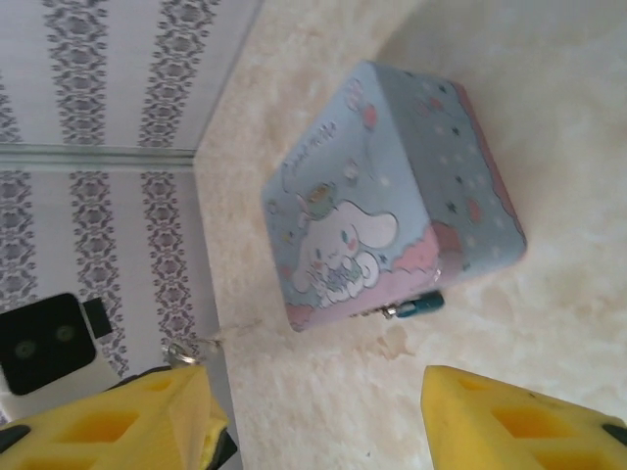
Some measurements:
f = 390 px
fingertip plane to the tin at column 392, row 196 ... 5 inches.
tool tip to the padlock ... 7 inches.
